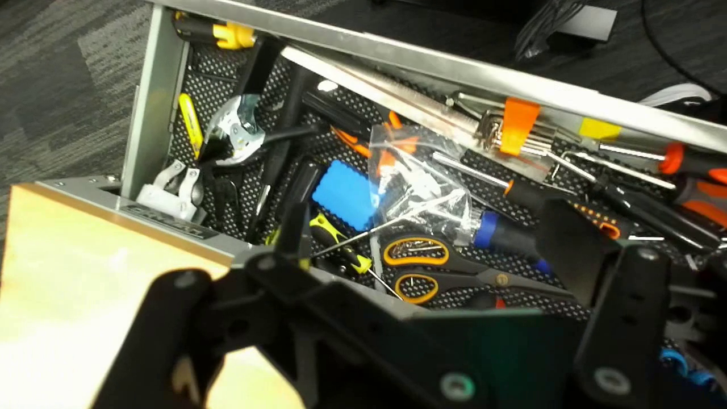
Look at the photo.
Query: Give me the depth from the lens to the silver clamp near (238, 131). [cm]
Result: Somewhere near 43.8 centimeters.
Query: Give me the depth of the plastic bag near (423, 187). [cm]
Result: Somewhere near 40.8 centimeters.
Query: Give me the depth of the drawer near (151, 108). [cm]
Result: Somewhere near 46.4 centimeters.
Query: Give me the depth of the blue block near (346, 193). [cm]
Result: Somewhere near 42.8 centimeters.
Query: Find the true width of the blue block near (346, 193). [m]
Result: I'd say 0.067 meters.
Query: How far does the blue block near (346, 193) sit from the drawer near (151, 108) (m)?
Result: Roughly 0.241 meters in a straight line.
